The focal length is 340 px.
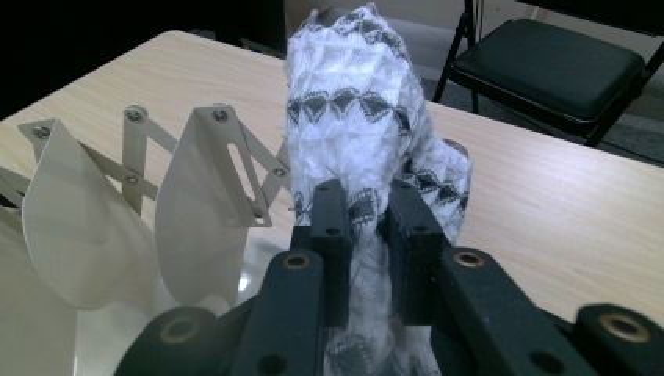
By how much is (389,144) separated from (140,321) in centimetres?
27.6

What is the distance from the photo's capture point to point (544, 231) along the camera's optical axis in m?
0.314

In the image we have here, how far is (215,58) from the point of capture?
54.3 centimetres

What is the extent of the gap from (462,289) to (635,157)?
5.437 ft

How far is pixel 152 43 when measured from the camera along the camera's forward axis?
1.937 feet

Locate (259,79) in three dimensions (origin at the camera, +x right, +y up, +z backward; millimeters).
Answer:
(-106, 160, -500)

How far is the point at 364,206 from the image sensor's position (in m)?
0.097

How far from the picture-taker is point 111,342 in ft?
0.880

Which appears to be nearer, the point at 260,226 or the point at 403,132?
the point at 403,132

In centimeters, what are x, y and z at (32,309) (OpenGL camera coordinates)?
(-22.6, -9.2, -25.6)

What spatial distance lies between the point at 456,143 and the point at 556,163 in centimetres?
10.6

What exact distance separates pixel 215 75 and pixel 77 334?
0.374 metres

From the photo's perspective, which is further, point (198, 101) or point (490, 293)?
point (198, 101)

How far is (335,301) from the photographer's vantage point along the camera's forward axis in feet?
0.256

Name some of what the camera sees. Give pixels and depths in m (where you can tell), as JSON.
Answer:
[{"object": "wooden counter", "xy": [550, 220], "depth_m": 0.321}, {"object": "folding metal rack", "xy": [143, 195]}, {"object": "white-and-grey patterned cloth", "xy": [356, 102], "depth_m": 0.110}, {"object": "black chair", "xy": [566, 66], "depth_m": 0.877}]

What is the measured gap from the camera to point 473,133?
0.402 metres

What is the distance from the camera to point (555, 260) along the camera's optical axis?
0.966 ft

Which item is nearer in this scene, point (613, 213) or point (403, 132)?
point (403, 132)
